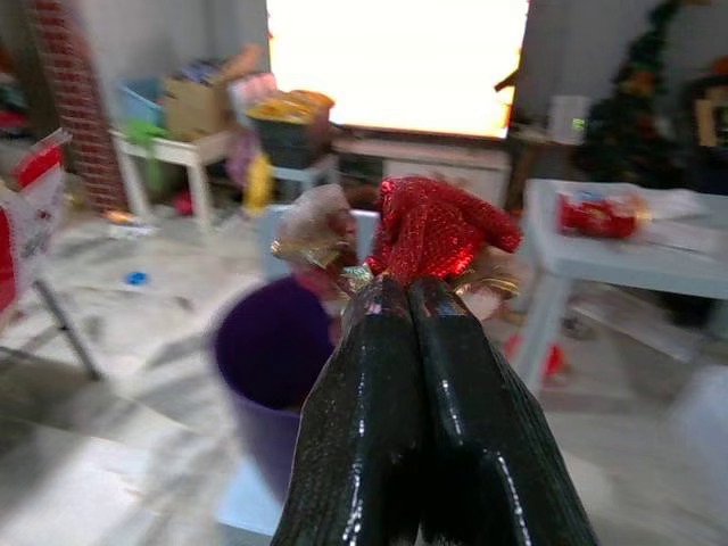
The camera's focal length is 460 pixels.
Is pixel (544, 288) in excess of 54 cm from the lens?
=> yes
Can you tell if the shiny red wrapper at (438, 228) is closer to the camera than pixel (57, 181)?
=> yes
Work out which of pixel (613, 193) and pixel (115, 506) is closer to the camera.
=> pixel (115, 506)
If you measured straight from pixel (60, 179) to the shiny red wrapper at (438, 228) with a ruler, what would you get?
=> 122.7 cm
Compute the depth of pixel (661, 207) in camera coordinates.
=> 114.7 cm
